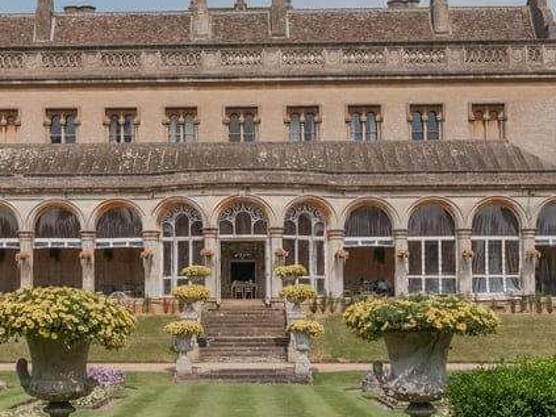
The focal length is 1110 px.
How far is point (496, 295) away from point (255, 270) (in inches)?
373

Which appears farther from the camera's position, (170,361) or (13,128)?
(13,128)

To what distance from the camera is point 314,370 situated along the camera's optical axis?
30546 millimetres

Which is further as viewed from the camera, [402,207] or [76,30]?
[76,30]

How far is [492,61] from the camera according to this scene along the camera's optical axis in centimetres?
4912

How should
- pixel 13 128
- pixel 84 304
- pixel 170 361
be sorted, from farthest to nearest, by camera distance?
pixel 13 128 > pixel 170 361 > pixel 84 304

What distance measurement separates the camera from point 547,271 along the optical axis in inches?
1846

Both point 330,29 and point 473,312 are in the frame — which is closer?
point 473,312

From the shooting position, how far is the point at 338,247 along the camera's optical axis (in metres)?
42.8

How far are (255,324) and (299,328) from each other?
241 inches

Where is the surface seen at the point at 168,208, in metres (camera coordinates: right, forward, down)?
(-4.21, 42.94, -0.02)

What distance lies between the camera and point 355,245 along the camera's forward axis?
43.7 m

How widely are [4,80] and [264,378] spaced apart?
2534 centimetres

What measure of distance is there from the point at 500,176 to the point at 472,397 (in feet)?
113

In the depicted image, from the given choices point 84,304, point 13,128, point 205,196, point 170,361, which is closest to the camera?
point 84,304

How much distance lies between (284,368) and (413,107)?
21920 mm

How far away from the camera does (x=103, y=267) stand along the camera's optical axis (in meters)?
46.5

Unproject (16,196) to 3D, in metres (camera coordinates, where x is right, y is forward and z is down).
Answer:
(-10.24, 43.55, -0.48)

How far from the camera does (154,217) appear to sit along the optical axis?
42.9 m

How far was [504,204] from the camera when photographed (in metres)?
43.7

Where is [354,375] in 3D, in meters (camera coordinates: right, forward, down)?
(2.02, 29.89, 4.40)

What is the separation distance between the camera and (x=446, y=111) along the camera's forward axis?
48906mm

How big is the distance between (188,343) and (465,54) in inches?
937
